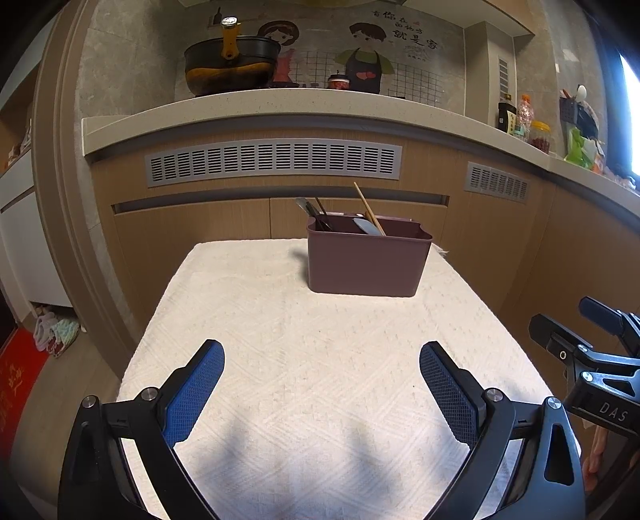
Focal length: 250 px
The cloth-covered counter @ [320, 360] has a depth from the camera of 273 mm.
Point [451, 356] has a depth from the camera of 272 mm.
The maroon utensil bin @ [366, 262] has a depth from the camera of 352 mm.
Point [193, 168] has a depth from the camera of 451 mm.
Point [313, 102] has a depth from the camera of 393 mm.
Point [249, 285] has a depth from the camera of 392 mm.
From the lens, point [493, 375] is about 238 mm away.
The estimated depth of point [509, 347] from the camera is 275 mm.
